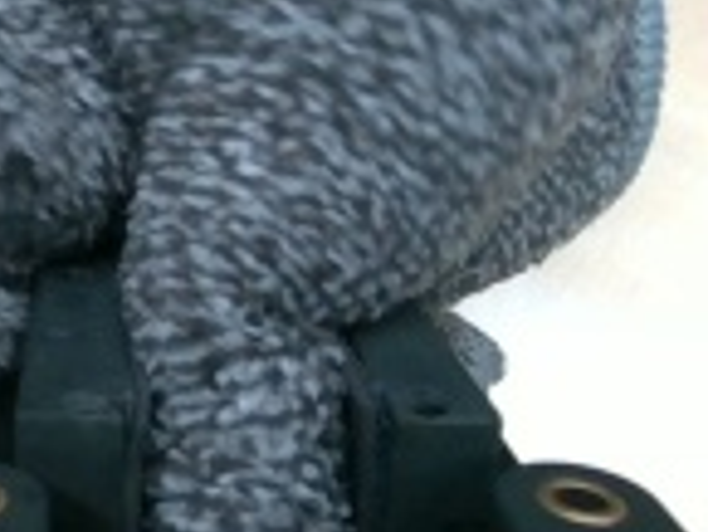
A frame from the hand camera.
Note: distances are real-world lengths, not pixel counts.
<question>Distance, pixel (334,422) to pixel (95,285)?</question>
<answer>My estimate is 0.023 metres.</answer>
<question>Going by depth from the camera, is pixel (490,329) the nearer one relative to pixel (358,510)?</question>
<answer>Nope</answer>
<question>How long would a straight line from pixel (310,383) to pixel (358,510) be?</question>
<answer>roughly 0.010 metres</answer>
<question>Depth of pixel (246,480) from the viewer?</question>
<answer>Depth: 0.077 metres.</answer>
